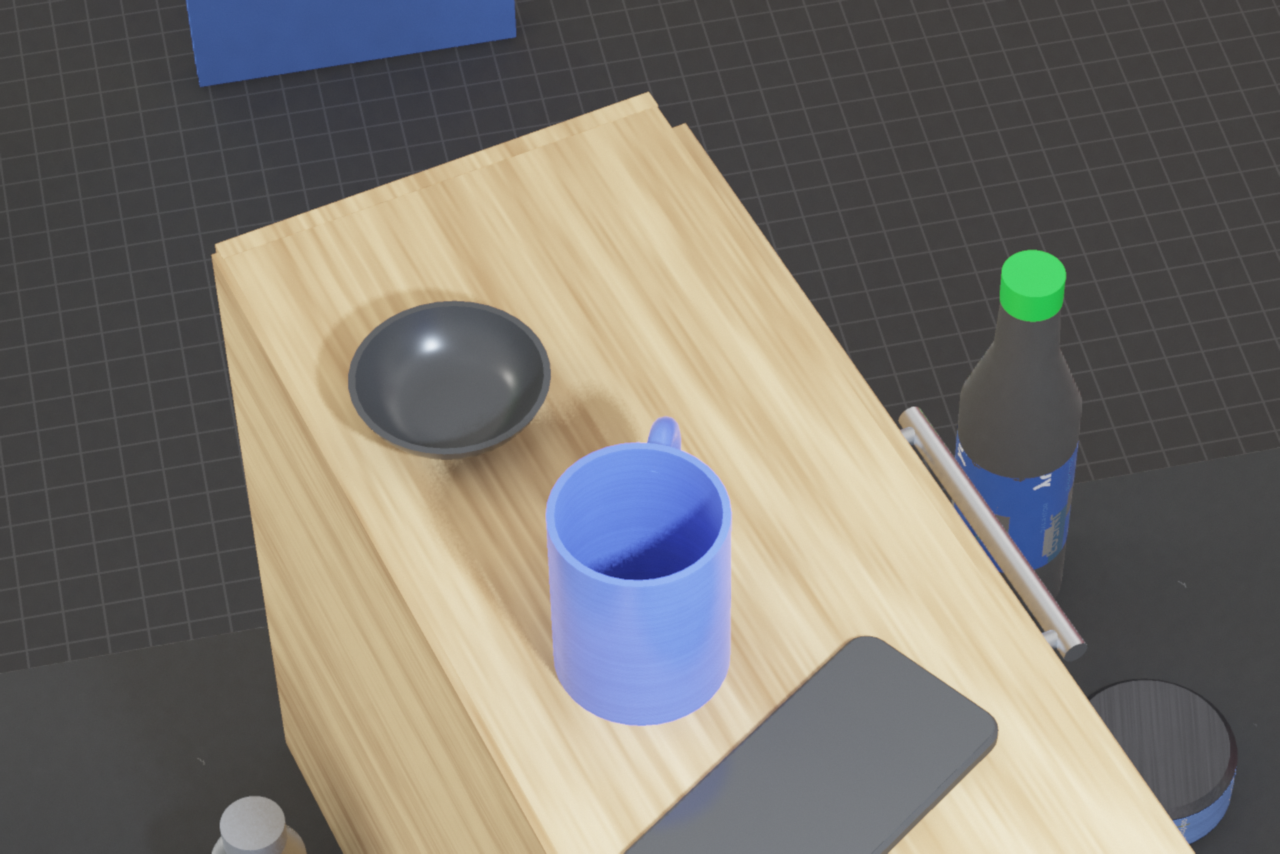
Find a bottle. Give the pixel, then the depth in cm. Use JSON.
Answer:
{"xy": [1024, 419], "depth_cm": 177.3}

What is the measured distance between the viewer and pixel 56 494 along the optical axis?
124.71 inches

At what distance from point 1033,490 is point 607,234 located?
13.09 inches

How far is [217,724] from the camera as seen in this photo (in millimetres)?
1851

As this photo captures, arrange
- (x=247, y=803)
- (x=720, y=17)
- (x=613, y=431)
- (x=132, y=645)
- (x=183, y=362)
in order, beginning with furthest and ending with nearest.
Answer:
(x=720, y=17)
(x=183, y=362)
(x=132, y=645)
(x=247, y=803)
(x=613, y=431)

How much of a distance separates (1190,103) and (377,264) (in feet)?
6.587

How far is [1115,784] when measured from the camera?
1.385 metres

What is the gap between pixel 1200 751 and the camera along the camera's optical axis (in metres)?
1.789

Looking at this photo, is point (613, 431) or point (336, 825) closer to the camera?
point (613, 431)

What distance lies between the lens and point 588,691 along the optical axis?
55.12 inches

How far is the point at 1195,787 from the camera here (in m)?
1.775

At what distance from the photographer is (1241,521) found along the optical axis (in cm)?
192.6

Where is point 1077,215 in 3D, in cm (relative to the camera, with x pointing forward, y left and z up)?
(336.4, -40.2, 19.4)

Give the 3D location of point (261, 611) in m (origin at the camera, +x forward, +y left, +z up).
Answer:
(3.082, 0.318, -0.155)

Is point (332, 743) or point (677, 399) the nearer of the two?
point (677, 399)

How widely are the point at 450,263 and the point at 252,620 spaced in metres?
1.549

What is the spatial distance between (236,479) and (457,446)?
5.597ft

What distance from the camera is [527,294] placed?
155.1 centimetres
